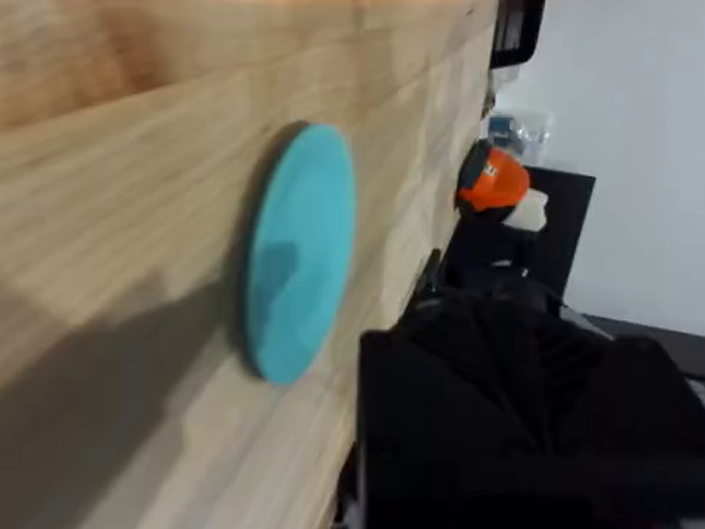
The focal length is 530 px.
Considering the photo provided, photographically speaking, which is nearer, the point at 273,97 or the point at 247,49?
the point at 247,49

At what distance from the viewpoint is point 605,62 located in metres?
2.27

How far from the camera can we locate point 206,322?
0.18 m

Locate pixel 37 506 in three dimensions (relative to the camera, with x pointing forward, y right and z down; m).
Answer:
(0.119, -0.071, 0.054)

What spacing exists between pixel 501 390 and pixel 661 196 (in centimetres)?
257.0

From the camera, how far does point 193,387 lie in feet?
0.58

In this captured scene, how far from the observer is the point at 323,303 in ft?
0.91

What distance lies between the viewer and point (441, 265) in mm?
749

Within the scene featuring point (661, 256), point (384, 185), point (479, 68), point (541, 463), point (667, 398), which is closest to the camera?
point (541, 463)

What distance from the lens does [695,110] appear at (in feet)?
7.23

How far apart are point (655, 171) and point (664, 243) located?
1.068 ft

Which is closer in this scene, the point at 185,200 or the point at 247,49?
the point at 185,200

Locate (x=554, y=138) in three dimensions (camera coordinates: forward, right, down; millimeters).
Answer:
(2427, 910, -565)

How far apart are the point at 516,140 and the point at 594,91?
36.6cm

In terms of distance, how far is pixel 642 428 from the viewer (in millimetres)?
130

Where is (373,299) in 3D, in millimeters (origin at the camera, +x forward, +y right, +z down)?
(412, 16, 27)

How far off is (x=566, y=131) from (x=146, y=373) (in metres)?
2.55

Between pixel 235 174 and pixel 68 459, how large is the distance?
3.86 inches

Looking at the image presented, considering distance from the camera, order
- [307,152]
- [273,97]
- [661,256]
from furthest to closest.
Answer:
[661,256] → [307,152] → [273,97]

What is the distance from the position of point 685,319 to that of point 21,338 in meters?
2.86

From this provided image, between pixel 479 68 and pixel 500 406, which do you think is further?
pixel 479 68

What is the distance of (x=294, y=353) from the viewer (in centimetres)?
24.8

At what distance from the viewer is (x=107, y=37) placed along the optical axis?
118 mm
